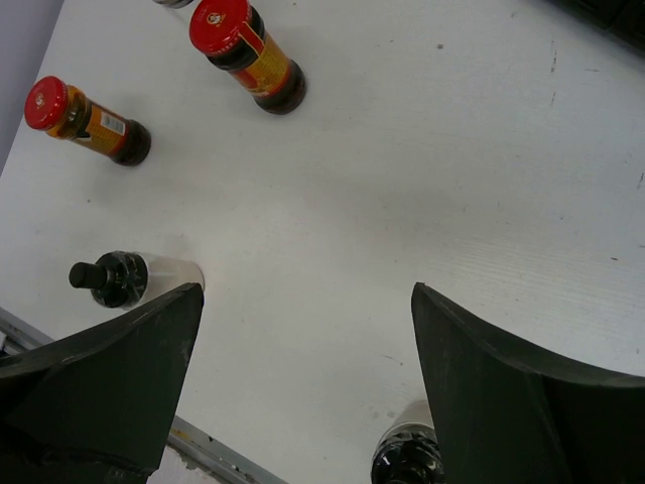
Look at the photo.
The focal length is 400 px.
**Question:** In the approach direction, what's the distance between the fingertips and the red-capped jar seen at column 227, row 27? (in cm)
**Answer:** 30

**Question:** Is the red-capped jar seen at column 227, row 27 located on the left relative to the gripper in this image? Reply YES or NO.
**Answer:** YES

